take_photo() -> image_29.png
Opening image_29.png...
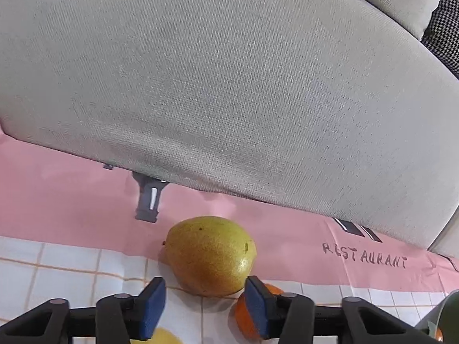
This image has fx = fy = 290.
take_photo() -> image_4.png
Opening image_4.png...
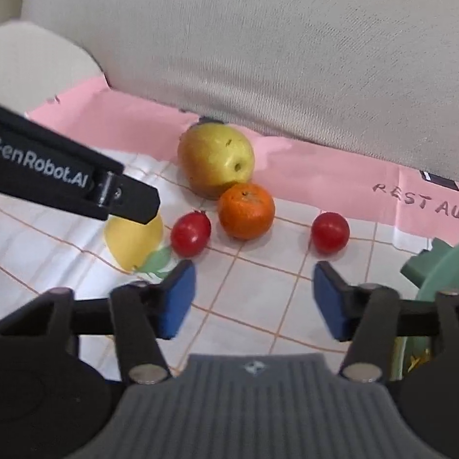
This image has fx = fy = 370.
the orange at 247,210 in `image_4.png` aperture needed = 4 cm
